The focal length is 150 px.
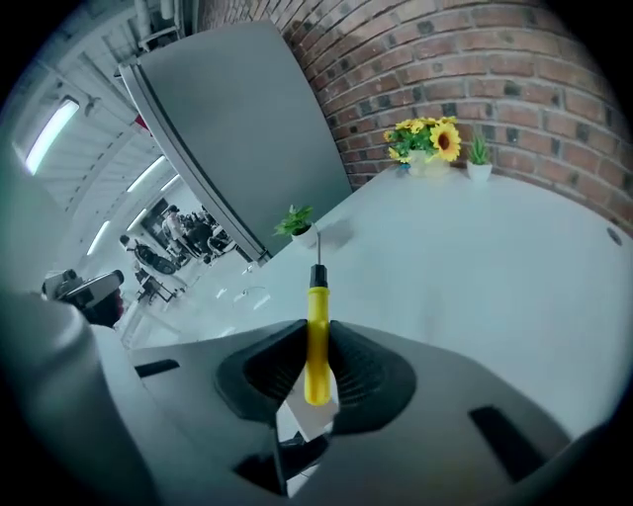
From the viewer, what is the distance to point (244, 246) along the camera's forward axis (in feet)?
1.54

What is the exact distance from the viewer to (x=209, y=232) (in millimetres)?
2832

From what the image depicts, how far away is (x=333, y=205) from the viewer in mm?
643

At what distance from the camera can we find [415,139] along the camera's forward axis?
278 millimetres

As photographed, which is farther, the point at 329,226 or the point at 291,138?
the point at 291,138

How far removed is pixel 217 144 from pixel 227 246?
2.71 metres

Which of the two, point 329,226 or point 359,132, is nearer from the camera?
point 329,226

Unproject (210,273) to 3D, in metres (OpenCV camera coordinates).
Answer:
(-1.944, 0.417, 2.357)

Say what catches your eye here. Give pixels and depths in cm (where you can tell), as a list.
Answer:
- yellow-handled screwdriver (316, 331): 10.3 cm
- white table (475, 267)

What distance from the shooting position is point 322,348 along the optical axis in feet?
0.32

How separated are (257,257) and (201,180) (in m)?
0.30

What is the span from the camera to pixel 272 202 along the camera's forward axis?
481mm

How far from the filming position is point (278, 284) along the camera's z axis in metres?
0.30

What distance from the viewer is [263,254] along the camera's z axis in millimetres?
521

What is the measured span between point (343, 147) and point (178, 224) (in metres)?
3.71

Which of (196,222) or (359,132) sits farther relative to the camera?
(196,222)

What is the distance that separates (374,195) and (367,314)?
1.062 ft

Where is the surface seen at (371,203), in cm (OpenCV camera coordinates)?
(13.9, -12.2, 36.4)
